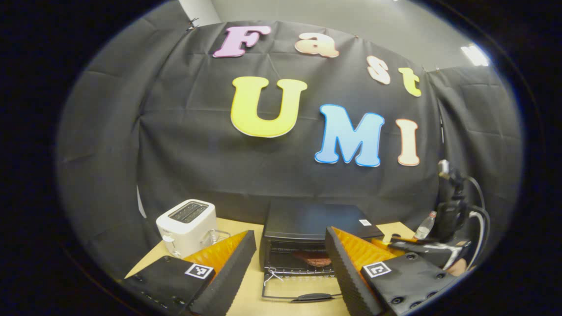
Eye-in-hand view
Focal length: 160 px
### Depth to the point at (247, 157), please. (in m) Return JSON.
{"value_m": 0.676}

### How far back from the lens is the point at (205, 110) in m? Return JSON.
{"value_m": 0.644}

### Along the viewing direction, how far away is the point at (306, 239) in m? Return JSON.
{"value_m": 0.332}

